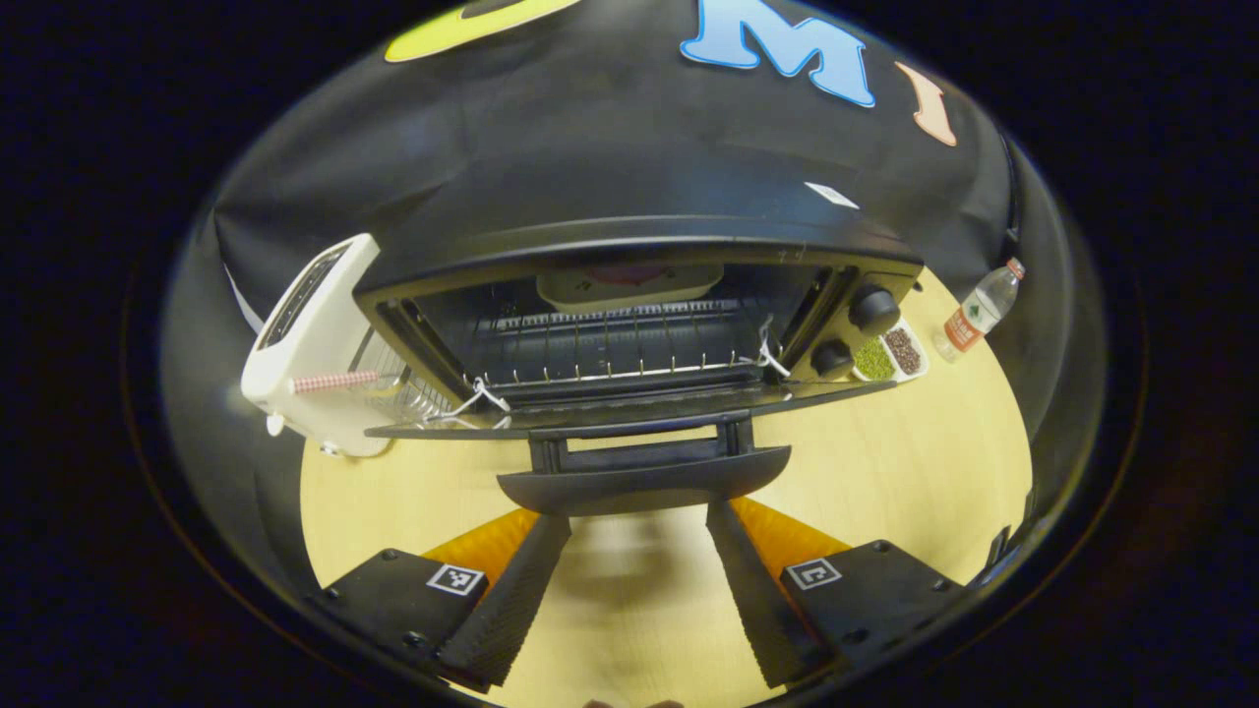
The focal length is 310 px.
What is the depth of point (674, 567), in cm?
18.7
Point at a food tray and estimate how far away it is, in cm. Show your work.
Position in the image: (629, 286)
Opposite edges: (540, 295), (722, 275)
Apparent span = sqrt((722 - 540)^2 + (295 - 275)^2) = 183 px
Physical span ≈ 16.0 cm
Depth = focal length * physical span / apparent span = 310 * 16.0 / 183 = 27.1 cm
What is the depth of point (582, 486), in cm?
10.3
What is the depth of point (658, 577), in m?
0.182
